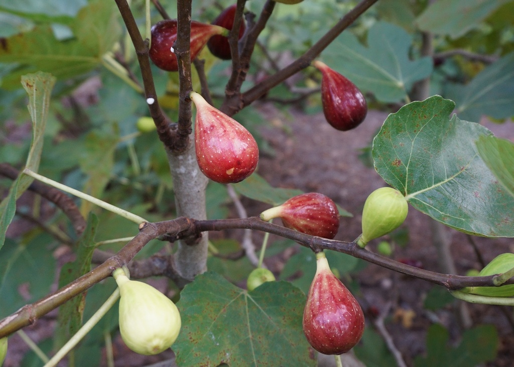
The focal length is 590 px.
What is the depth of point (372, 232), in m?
0.34
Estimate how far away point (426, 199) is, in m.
0.38
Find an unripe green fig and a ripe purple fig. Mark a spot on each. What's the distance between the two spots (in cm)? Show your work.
Unripe green fig: pixel (145, 317), depth: about 29.0 cm
Ripe purple fig: pixel (331, 313), depth: about 33.5 cm
Gap across the image: about 9.7 cm
Depth gap = 33.5 - 29.0 = 4.5 cm
Straight-line distance = sqrt(gap across the image^2 + depth gap^2) = sqrt(9.7^2 + 4.5^2) = 10.7 cm
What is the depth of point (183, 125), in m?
0.37
